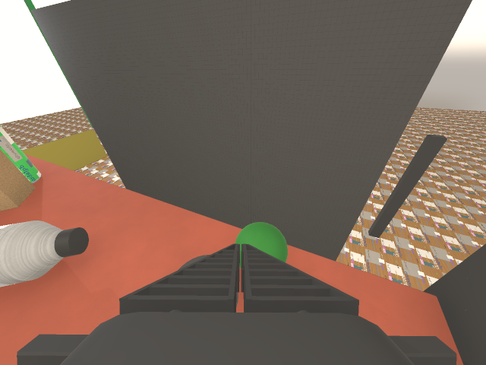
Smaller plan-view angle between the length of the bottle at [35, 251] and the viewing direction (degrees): 78°
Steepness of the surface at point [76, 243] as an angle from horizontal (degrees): 90°
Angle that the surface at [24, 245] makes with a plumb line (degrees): 44°
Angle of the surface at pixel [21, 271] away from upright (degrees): 0°
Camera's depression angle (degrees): 36°
